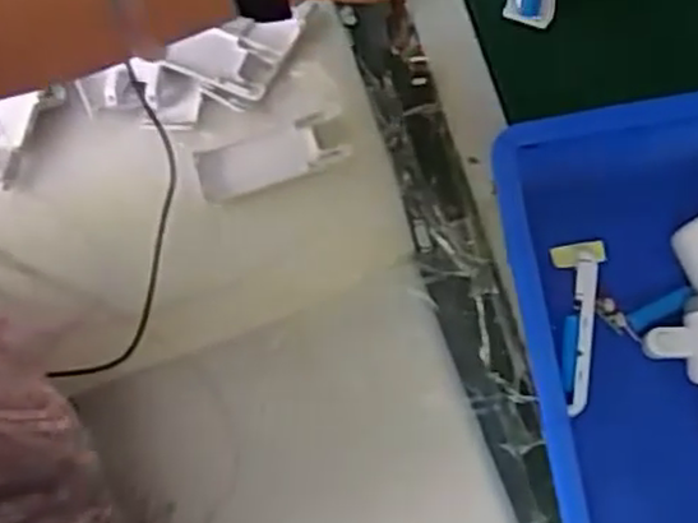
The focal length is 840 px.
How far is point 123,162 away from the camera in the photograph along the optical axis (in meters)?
0.606

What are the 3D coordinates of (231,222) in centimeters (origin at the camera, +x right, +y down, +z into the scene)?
(-7.6, -2.6, 58.6)

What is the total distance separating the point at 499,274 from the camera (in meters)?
0.564

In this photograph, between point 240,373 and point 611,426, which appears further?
point 240,373

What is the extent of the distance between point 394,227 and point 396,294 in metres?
0.045

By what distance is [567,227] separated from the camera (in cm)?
55.1

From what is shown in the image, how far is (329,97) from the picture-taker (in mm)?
595

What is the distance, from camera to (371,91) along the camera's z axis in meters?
0.608

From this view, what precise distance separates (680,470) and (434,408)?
0.161 m

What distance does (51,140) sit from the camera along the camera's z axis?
611 mm

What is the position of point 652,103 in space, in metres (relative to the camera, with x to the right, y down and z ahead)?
(0.185, -0.096, 0.497)

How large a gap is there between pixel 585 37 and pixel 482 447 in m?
0.399

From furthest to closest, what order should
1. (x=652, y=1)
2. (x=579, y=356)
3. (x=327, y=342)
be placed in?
(x=652, y=1) > (x=327, y=342) > (x=579, y=356)

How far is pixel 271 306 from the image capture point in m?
0.577

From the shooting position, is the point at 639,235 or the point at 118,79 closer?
the point at 639,235

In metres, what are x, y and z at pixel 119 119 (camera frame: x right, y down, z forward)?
(-0.153, -0.096, 0.606)

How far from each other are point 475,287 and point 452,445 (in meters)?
0.106

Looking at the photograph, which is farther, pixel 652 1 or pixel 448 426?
pixel 652 1

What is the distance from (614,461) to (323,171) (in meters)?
0.272

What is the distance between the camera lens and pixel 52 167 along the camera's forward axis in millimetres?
609

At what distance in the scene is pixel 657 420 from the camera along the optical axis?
51.2cm

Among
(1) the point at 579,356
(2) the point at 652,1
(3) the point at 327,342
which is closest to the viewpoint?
(1) the point at 579,356

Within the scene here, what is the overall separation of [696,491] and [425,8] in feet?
1.267
